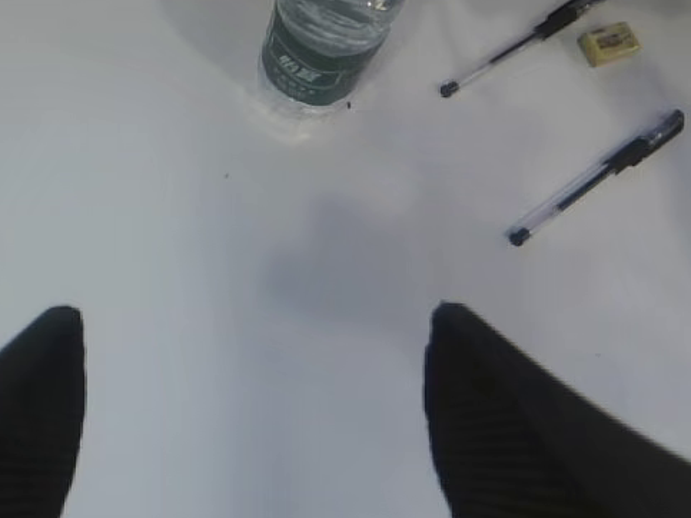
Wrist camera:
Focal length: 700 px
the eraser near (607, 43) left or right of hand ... right
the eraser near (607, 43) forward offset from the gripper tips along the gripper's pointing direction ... 35.5cm
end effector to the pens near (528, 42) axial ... 35.7cm
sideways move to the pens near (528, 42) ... 17.9cm right
